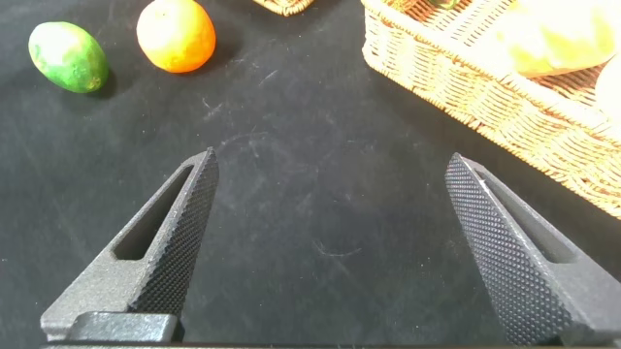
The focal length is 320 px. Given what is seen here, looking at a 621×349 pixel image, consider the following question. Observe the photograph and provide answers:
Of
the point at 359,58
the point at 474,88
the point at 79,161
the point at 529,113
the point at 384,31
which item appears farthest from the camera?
the point at 79,161

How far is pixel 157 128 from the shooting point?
1.039ft

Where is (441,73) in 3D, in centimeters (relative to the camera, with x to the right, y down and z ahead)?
(9.9, -7.8, 23.4)

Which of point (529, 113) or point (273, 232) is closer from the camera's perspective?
point (529, 113)

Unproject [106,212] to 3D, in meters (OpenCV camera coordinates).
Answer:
(-0.190, 0.033, 0.294)

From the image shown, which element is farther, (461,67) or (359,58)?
(359,58)

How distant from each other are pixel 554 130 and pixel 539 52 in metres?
0.06

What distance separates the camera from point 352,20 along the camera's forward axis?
317 millimetres

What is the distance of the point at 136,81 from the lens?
346 millimetres

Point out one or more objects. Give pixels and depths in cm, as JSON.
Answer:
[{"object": "lime", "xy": [67, 58], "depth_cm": 31.0}]

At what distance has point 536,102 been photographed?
0.19 metres

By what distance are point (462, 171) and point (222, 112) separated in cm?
24.6

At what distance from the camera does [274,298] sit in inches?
9.37

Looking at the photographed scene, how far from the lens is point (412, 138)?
26.1cm

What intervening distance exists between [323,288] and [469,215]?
0.15m

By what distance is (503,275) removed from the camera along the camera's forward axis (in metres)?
0.09

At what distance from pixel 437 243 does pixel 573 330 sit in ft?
0.56

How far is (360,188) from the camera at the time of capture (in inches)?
10.03
